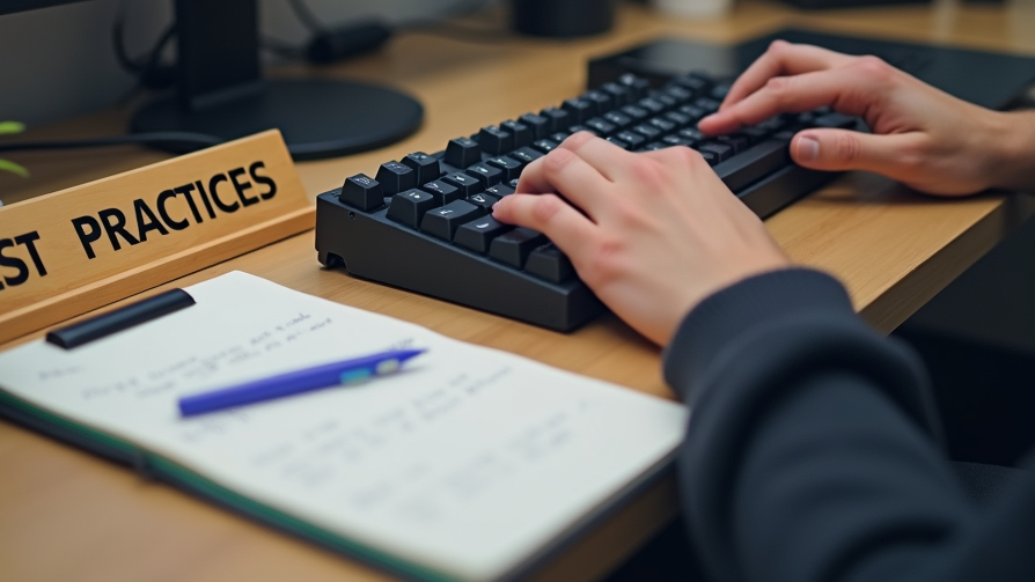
Question: Which is closer to where the photo was taken from, the mechanical keyboard at <486, 168> or the blue pen at <300, 382>?
Answer: The blue pen

